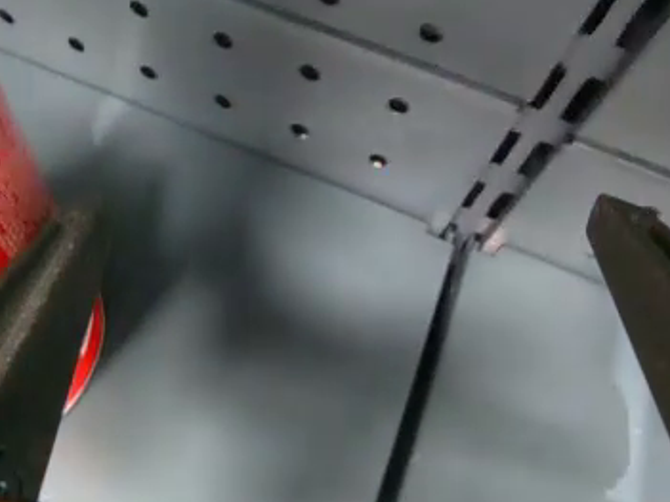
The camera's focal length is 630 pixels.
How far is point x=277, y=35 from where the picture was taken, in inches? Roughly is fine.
7 in
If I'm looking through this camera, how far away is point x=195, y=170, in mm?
207 mm
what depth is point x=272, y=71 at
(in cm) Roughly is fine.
18 cm
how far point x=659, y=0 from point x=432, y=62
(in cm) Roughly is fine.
5 cm
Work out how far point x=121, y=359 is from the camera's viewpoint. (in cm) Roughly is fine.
17 cm
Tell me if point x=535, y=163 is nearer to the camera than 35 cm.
yes
